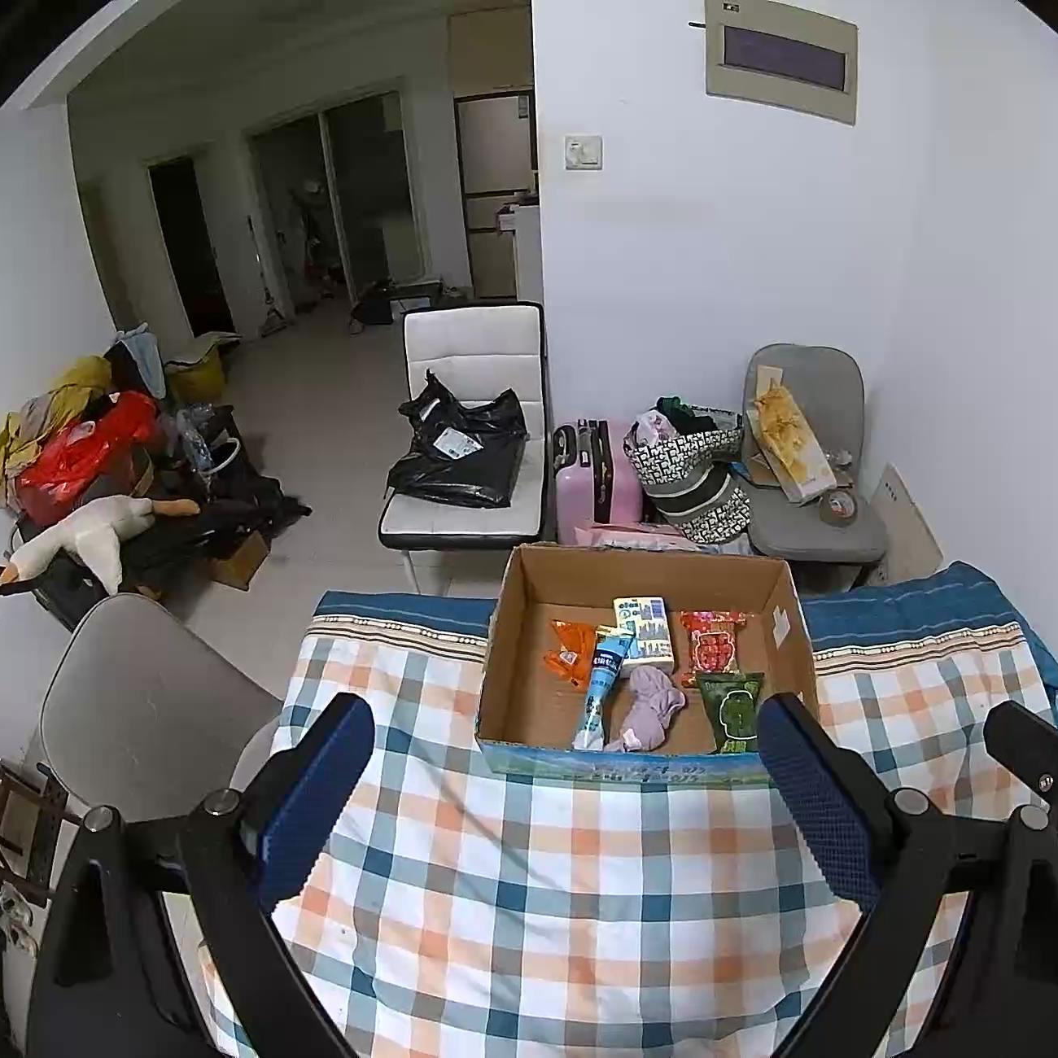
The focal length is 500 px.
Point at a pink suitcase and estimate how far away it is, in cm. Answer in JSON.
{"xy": [600, 481], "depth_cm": 123.1}
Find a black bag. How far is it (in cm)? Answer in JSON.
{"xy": [469, 448], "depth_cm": 128.5}
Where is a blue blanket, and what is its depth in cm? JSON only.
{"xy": [925, 607], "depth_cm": 59.5}
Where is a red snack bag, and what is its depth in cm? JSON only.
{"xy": [711, 649], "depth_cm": 56.3}
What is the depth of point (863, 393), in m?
1.18
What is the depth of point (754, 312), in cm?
112.5
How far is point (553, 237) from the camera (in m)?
1.04
